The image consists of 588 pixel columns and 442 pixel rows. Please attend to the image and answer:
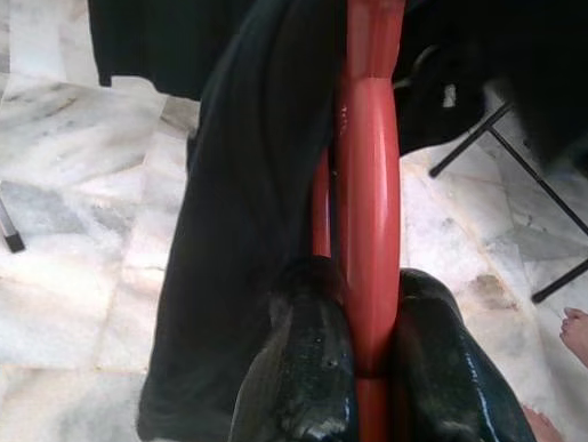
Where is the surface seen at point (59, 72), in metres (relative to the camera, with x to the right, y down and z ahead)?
(-0.559, -0.355, 1.145)

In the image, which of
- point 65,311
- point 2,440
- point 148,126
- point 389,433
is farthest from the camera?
point 148,126

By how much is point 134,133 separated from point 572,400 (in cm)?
112.2

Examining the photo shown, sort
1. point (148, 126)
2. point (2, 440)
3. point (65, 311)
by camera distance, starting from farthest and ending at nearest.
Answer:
point (148, 126)
point (65, 311)
point (2, 440)

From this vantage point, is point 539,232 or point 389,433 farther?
point 539,232

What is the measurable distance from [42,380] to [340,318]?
0.820 metres

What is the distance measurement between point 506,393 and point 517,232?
1.267 m

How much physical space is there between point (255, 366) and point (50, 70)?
127.8cm

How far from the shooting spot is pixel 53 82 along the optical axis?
3.673 ft

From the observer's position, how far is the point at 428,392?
0.195ft

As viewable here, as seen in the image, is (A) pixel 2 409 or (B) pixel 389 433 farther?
(A) pixel 2 409

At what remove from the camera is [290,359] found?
0.063m

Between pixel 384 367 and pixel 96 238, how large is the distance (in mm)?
924

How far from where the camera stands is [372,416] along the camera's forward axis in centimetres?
7.0

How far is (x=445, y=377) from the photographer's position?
0.061 meters

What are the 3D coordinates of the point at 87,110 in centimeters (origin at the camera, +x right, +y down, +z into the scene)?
(-47.2, -25.3, 109.2)

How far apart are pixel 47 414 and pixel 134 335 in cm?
17.0

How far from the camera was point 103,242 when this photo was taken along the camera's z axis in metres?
0.905

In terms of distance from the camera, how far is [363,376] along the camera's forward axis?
72mm

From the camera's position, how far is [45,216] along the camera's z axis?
2.994ft

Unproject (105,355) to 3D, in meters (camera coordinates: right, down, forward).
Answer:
(-0.317, 0.228, 0.789)

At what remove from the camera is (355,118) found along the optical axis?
0.078 m

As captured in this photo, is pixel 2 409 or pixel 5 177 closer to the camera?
pixel 2 409
